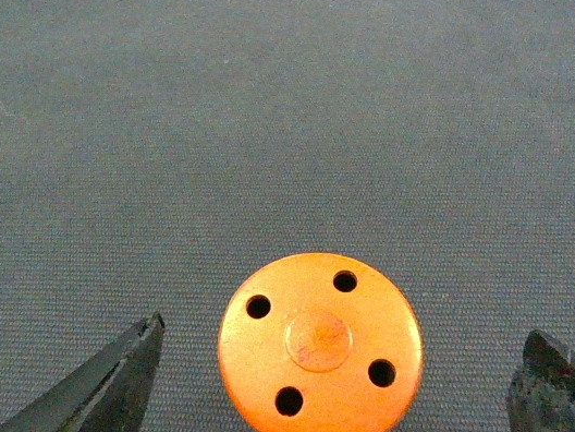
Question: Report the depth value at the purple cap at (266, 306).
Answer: There isn't a purple cap in this view.

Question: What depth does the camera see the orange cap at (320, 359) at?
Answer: 91 mm.

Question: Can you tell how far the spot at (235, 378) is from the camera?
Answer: 90 mm.

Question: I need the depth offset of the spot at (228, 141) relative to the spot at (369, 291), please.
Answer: 149 mm.

